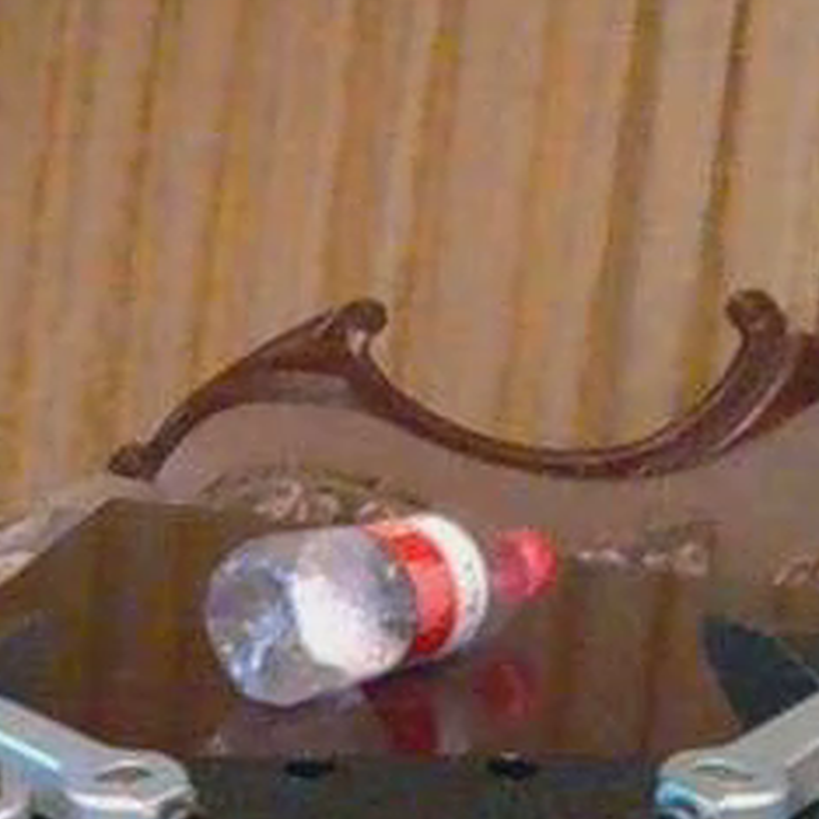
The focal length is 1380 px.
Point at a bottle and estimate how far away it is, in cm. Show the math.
Pixel: (316, 614)
Endpoints: (360, 525), (403, 662)
Size in the image = √((403 - 360)² + (662 - 525)²) = 144 px
Real size ≈ 5.9 cm
Depth = focal length × real size / size in the image = 1380 × 5.9 / 144 = 56.5 cm
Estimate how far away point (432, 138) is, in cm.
248.0
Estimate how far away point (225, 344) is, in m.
2.52
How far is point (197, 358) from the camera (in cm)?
254.2
